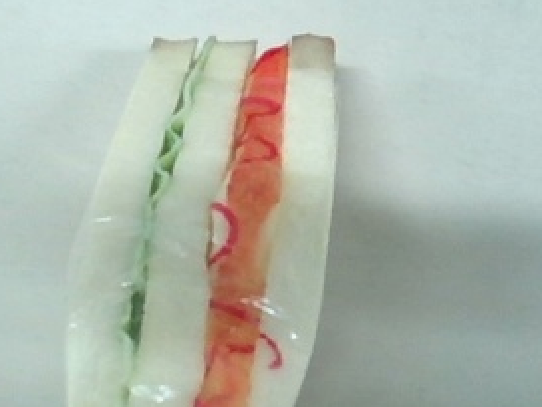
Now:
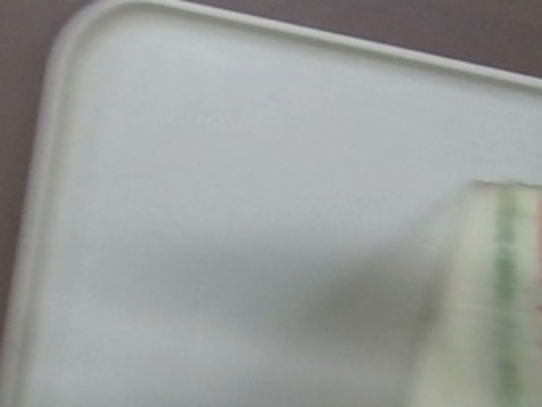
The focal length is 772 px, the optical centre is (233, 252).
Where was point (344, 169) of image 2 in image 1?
[92, 37]
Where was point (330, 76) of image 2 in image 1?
out of view
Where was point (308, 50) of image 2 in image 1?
out of view
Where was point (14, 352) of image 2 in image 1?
out of view
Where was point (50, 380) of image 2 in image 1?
out of view
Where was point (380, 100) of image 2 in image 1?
out of view
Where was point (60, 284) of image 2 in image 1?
out of view
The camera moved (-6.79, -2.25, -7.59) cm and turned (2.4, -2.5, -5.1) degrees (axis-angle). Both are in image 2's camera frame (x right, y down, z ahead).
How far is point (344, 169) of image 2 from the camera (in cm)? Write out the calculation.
Match in image 1: (92, 37)
Lens distortion: small
Without the rotation = (92, 37) rotated by (-2.4, 2.5, 5.1) degrees = (146, 63)
Shift in x = 146 - 344 = -198 px
Pixels from centre = 146 - 233 = -87 px
Depth = (focal length · move right - pixels from centre · move ahead) / shift = (772 · (-6.79) - (-87) · (-7.59)) / (-198) = (-5241.88 - 660.33) / (-198) = -5902.21 / (-198) = 29.8 cm
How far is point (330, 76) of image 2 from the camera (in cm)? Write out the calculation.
Match in image 1: out of view, so can't triangulate
Depth ≈ 29.1 cm
